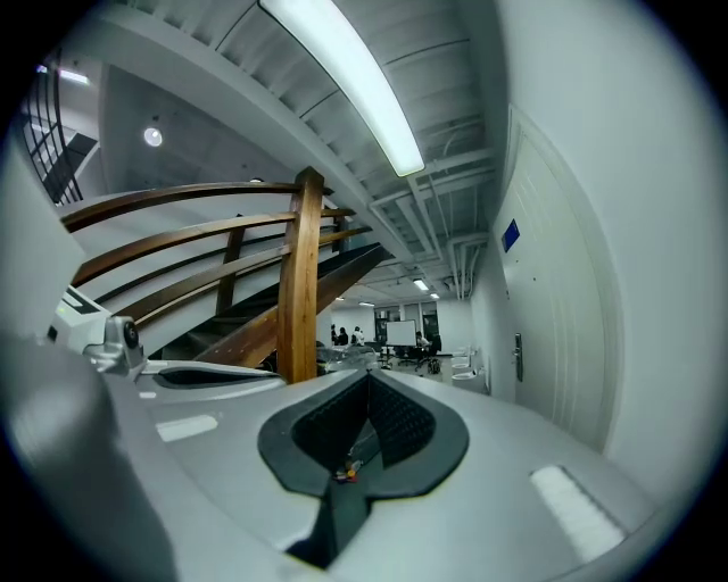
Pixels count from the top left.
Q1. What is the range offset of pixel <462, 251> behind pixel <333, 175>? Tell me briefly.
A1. About 107.5 centimetres.

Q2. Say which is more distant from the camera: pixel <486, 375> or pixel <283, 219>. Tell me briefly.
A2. Pixel <486, 375> is further away.

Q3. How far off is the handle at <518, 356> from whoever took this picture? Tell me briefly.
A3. It's about 88.7 centimetres away.

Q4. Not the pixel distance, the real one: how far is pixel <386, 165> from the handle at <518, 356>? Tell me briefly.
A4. My estimate is 172.7 centimetres.

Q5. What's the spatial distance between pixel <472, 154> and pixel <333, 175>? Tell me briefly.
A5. About 93.6 centimetres apart.

